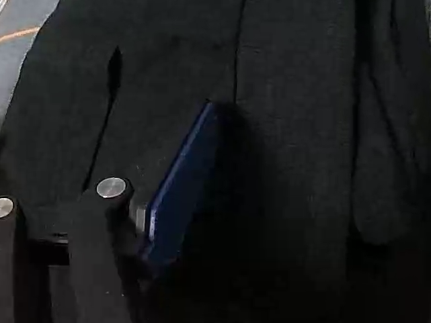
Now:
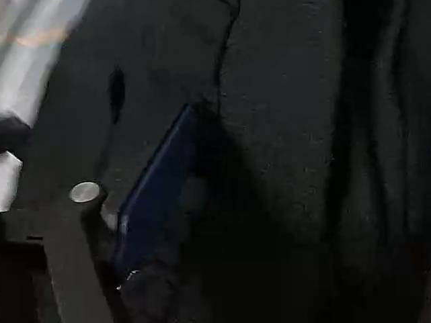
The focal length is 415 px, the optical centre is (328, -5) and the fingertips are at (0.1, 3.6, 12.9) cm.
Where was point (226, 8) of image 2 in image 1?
out of view
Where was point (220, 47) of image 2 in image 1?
[232, 28]
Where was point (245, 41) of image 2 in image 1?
[258, 22]
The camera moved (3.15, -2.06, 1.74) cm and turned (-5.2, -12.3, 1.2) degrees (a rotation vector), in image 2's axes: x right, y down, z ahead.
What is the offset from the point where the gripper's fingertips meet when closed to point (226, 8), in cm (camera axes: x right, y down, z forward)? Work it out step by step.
Same point in image 1: out of view, so can't triangulate
Depth by eye ≈ 12.6 cm
Right of the camera = (x − centre x) × depth / focal length = (226 − 328) × 12.6 / 415 = -3.1 cm
Down from the camera = (y − centre y) × depth / focal length = (8 − (-5)) × 12.6 / 415 = 0.4 cm
Offset = (right, down, depth) − fingertips = (-3.1, 0.4, 12.6) − (0.1, 3.6, 12.9) = (-3.2, -3.2, -0.3) cm
Is that point where the fingertips would close? no
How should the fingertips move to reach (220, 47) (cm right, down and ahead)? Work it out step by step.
Same point in image 1: (232, 28)
Lens distortion: small
Without the rotation = (232, 28) rotated by (5.2, 12.3, -1.2) degrees = (323, -9)
Disparity in x = 323 − 220 = 103 px
Pixels from centre = 323 − 328 = -5 px
Depth = (focal length × move right − pixels from centre × move ahead) / disparity = (415 × 3.15 − (-5) × 1.74) / 103 = (1307.25 − (-8.7)) / 103 = 1315.95 / 103 = 12.8 cm
Right of the camera ≈ -3.5 cm
Down from the camera ≈ 1.6 cm
Offset = (right, down, depth) − fingertips = (-3.5, 1.6, 12.8) − (0.1, 3.6, 12.9) = (-3.6, -2.0, -0.1) cm
Is that point where the fingertips would close? no
